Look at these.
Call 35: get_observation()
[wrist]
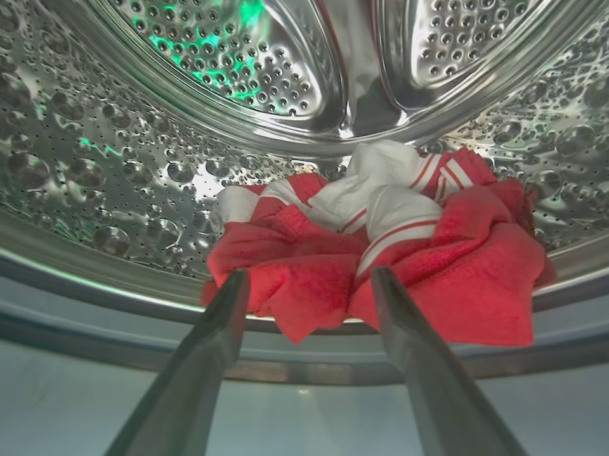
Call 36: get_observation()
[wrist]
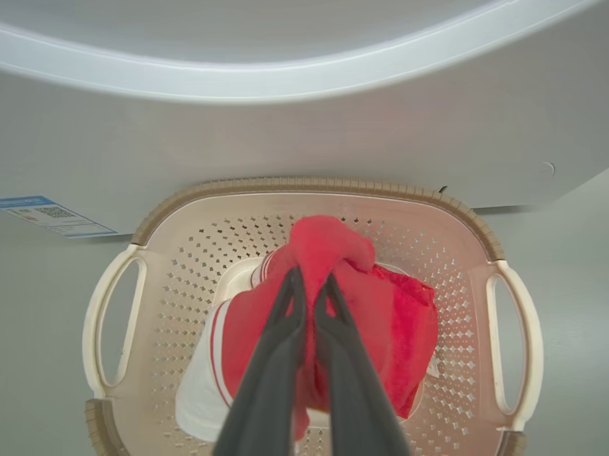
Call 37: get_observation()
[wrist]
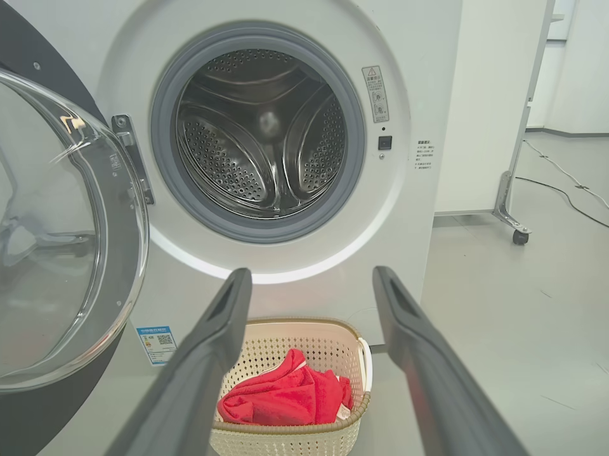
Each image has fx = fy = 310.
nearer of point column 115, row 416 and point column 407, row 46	Point column 407, row 46.
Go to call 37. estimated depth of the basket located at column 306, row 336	57.0 centimetres.
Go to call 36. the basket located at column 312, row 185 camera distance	24.8 centimetres.
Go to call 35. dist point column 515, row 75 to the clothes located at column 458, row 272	25.0 centimetres.
